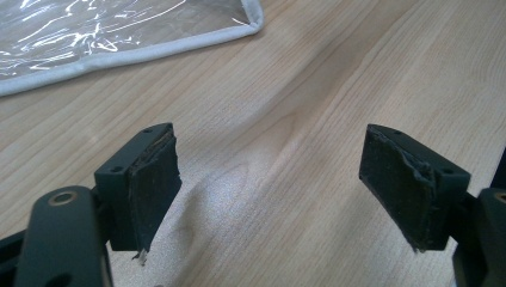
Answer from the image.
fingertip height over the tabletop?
2 cm.
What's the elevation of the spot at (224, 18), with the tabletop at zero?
0 cm.
